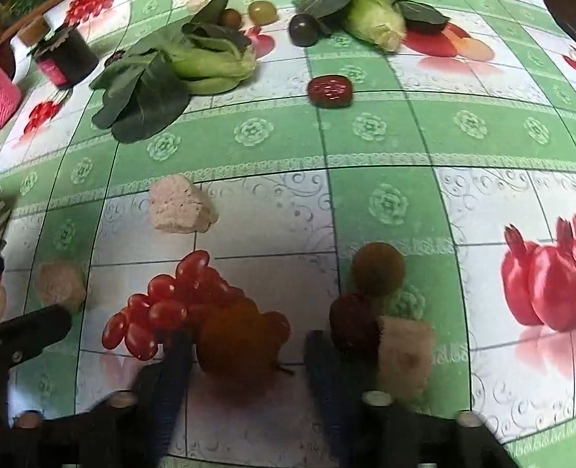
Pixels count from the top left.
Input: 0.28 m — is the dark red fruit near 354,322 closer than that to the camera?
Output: yes
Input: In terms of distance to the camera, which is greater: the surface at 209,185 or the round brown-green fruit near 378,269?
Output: the surface at 209,185
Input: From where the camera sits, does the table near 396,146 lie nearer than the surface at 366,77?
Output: yes
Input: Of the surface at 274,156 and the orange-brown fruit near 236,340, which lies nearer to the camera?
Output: the orange-brown fruit near 236,340
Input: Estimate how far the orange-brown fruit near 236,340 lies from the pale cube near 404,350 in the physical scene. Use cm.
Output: 5.8 cm
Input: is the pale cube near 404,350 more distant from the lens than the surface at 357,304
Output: no
